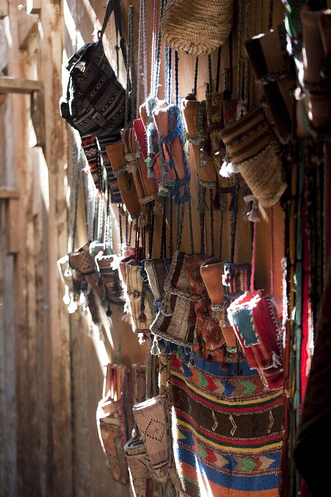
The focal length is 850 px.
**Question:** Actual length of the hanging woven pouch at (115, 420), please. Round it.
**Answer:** 0.3 metres

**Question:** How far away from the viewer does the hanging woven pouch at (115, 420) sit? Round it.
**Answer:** 2.5 metres

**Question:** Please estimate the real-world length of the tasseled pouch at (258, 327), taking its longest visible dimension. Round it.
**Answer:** 0.3 metres

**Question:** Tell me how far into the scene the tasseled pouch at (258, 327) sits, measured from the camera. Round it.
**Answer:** 1.5 metres

